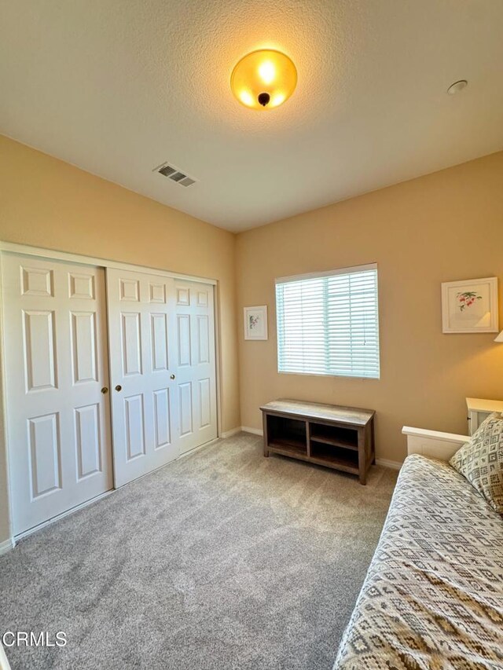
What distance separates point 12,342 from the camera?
6.22ft

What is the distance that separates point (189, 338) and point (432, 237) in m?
2.73

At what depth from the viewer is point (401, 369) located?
8.69ft

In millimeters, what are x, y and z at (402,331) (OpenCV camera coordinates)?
(1489, -31, 2627)

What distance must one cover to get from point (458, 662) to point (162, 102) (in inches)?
106

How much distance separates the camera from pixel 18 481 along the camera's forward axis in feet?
6.27

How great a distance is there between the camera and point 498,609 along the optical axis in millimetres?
861

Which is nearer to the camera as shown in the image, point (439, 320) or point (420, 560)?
point (420, 560)

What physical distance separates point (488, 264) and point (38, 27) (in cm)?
323

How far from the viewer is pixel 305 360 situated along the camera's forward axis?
3.28 m

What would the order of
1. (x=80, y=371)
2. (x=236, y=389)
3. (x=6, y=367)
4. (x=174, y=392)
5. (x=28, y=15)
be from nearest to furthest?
(x=28, y=15), (x=6, y=367), (x=80, y=371), (x=174, y=392), (x=236, y=389)

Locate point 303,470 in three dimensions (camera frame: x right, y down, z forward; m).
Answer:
(0.54, 1.39, 2.72)

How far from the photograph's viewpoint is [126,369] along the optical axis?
8.47 ft

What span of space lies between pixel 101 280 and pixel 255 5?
2104 mm

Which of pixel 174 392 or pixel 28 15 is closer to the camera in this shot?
pixel 28 15

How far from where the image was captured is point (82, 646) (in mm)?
1219

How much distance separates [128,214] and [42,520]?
2661 millimetres

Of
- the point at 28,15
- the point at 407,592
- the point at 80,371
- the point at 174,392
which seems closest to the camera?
the point at 407,592

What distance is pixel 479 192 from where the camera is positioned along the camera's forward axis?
2244 mm

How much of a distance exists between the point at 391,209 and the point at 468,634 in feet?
9.57

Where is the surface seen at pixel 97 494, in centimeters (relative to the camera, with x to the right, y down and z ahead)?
(-137, 141, 235)

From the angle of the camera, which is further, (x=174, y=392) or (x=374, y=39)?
(x=174, y=392)

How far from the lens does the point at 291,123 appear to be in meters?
1.78
